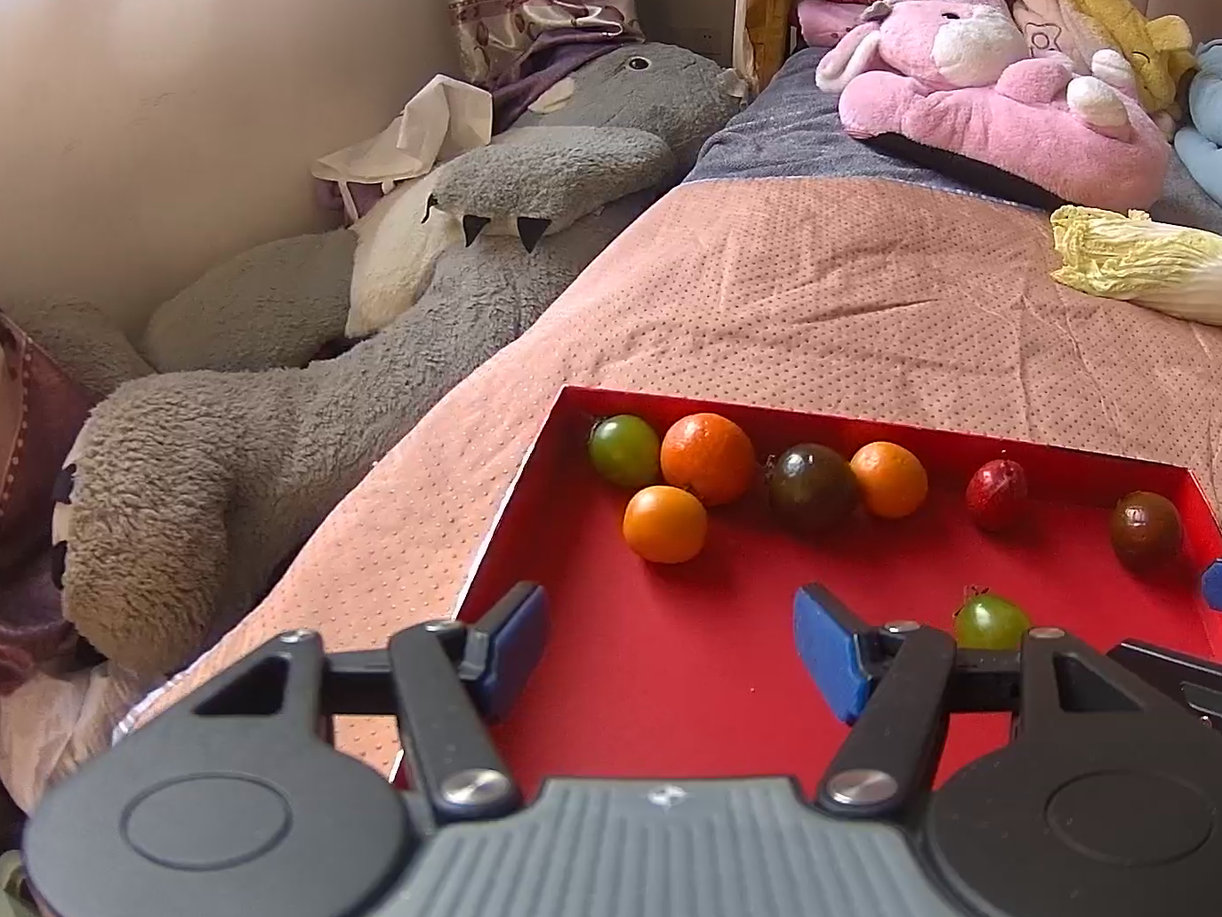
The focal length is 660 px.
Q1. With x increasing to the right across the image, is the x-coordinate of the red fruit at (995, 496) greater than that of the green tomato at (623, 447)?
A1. yes

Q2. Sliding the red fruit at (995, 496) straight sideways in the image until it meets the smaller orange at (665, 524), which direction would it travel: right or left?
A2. left

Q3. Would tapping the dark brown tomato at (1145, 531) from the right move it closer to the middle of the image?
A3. yes

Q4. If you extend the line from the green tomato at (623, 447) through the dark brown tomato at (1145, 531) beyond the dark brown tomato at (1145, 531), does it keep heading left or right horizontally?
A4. right

